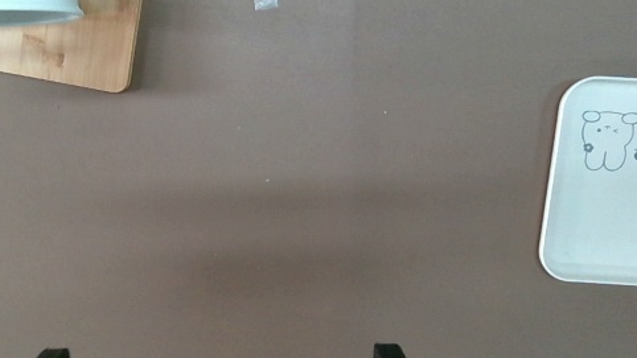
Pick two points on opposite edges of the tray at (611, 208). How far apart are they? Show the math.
Real size: about 21.9 cm
Edge pixels: (607, 282), (617, 78)
Size in pixels = sqrt((617 - 607)^2 + (282 - 78)^2) = 204 px
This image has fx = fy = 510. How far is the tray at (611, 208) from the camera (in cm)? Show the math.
Distance = focal length * real size / size in pixels = 510 * 21.9 / 204 = 54.8 cm
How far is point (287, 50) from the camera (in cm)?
53.4
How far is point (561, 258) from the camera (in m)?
0.549
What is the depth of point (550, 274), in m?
0.554
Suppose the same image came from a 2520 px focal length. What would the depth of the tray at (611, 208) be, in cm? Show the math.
Distance = focal length * real size / size in pixels = 2520 * 21.9 / 204 = 270.5 cm
